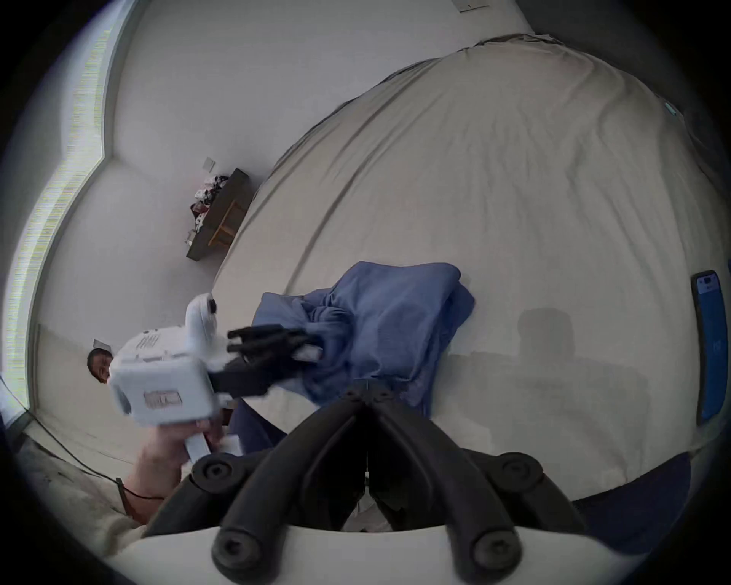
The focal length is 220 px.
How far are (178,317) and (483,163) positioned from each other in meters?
2.579

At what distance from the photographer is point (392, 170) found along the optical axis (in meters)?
0.369

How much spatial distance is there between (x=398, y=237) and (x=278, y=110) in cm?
145.1

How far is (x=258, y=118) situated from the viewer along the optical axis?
1.041m

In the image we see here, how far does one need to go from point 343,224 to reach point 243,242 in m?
0.728

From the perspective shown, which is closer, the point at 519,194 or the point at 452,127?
the point at 519,194

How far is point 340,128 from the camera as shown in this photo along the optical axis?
2.419 feet

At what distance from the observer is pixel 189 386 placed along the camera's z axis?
0.405 ft

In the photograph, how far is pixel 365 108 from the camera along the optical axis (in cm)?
69.2

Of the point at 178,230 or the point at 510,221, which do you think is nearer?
the point at 510,221

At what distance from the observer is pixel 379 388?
0.311ft

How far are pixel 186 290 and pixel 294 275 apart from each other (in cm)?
219.5

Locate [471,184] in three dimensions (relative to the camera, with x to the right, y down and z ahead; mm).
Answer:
(144, -146, 246)

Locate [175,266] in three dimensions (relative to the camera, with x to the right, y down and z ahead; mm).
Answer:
(-1982, -278, 1679)

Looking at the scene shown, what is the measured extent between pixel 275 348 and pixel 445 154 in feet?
1.235

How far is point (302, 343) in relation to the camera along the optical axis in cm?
21.0

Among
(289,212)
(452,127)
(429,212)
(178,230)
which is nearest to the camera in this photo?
(429,212)

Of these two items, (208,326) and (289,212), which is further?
(289,212)

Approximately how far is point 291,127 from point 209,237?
1.038 meters

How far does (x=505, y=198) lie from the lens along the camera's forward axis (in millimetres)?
210

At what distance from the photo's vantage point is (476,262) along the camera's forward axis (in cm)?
20.8

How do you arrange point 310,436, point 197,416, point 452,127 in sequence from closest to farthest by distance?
1. point 310,436
2. point 197,416
3. point 452,127

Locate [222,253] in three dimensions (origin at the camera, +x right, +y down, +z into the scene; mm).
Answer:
(-1646, -461, 2126)
